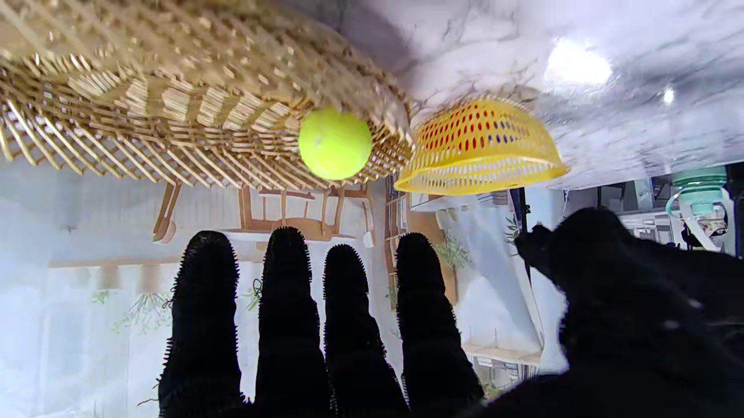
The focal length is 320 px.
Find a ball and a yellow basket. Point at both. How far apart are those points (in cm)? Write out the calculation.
Ball: pixel (334, 134), depth ≈ 25.8 cm
Yellow basket: pixel (486, 151), depth ≈ 28.0 cm
Difference in the image plane ≈ 13.3 cm
Depth difference = 28.0 - 25.8 = 2.2 cm
Straight-line distance = √(difference in the image plane² + depth difference²) = √(13.3² + 2.2²) = 13.5 cm
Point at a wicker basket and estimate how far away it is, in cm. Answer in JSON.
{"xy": [161, 90], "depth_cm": 25.2}
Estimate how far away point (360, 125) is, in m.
0.268
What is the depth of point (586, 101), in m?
0.332
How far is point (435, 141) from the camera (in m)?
0.326
